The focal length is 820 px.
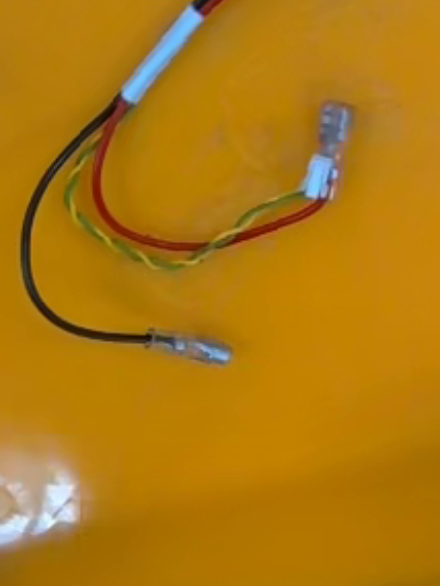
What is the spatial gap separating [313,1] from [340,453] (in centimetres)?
11.2

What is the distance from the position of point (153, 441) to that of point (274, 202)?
69 mm

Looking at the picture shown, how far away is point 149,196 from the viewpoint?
0.613ft

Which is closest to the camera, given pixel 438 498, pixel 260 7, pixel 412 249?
pixel 260 7

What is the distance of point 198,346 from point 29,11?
8.6 cm

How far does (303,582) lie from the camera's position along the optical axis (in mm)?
226

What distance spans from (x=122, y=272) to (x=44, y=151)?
1.33 inches

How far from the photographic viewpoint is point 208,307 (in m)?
0.197

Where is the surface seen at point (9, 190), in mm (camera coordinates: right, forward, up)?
(-48, 186, 24)

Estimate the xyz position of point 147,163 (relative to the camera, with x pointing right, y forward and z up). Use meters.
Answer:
(-0.017, 0.184, 0.030)

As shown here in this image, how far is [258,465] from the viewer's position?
8.37 inches

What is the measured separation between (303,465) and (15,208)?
0.097 meters

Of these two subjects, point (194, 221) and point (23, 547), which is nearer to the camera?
point (194, 221)

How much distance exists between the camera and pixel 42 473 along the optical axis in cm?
21.3

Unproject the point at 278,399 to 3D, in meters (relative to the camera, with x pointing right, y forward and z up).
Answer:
(0.015, 0.206, -0.026)

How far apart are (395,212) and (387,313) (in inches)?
1.00

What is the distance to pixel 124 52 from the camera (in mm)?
175

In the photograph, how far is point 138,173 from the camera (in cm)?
18.5

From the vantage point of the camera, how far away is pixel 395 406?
20.7 cm

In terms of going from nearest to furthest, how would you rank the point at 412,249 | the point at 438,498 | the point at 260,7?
the point at 260,7, the point at 412,249, the point at 438,498

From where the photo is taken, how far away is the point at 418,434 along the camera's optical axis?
8.26 inches

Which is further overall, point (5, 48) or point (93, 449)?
point (93, 449)
